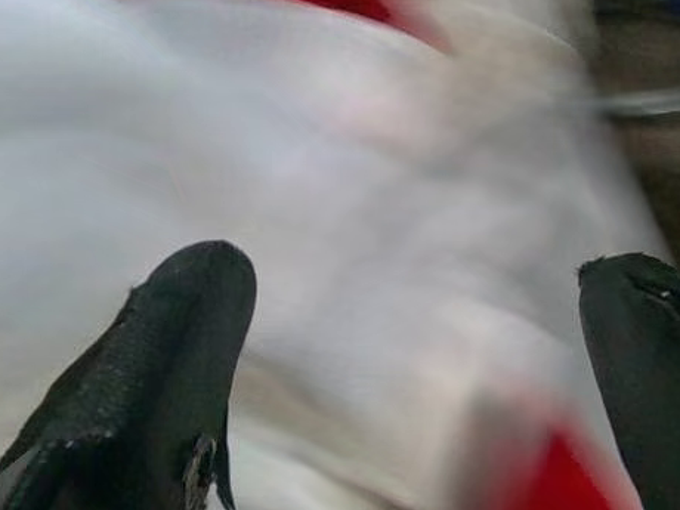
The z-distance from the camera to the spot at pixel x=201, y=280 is 8 centimetres.
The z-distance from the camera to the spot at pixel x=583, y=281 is 10 centimetres.
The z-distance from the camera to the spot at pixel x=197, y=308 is 8 centimetres.
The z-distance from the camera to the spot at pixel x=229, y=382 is 10 centimetres.
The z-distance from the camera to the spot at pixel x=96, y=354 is 7 centimetres.
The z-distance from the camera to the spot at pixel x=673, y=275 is 8 centimetres.
